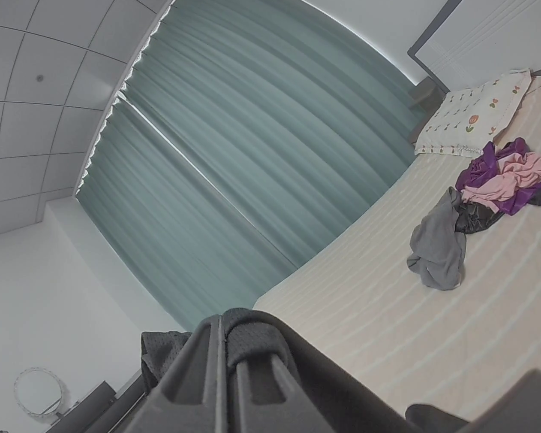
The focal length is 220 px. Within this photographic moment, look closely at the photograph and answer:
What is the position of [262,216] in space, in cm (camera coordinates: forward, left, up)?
(188.4, 6.9, -0.5)

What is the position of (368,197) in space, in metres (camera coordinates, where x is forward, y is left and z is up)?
(1.679, -0.754, 0.139)

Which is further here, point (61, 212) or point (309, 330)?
point (61, 212)

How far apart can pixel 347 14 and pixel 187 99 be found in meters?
1.474

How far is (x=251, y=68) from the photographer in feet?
5.183

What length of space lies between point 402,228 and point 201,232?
166.6 cm

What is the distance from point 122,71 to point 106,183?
1318 millimetres

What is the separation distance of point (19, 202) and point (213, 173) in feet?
7.822

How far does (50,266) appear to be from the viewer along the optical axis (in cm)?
180.4

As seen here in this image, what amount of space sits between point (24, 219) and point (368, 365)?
3531 millimetres

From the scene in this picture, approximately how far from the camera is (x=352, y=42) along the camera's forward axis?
140.0cm

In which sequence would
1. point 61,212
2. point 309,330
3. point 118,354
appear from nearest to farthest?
point 309,330, point 118,354, point 61,212

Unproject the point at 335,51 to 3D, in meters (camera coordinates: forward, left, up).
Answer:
(1.445, -0.547, 1.222)

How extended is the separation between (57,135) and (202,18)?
6.211ft

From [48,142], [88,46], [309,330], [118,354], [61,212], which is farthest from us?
[61,212]

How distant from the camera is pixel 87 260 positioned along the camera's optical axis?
2.014 metres

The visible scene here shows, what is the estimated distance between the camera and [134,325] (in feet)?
6.592

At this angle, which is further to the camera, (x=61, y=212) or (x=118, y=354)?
(x=61, y=212)

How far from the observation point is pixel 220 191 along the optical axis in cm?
189.6

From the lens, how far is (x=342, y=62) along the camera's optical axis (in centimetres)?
145.9

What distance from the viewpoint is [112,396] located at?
1349 millimetres

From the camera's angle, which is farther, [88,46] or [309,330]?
[88,46]

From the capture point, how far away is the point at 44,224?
2003mm
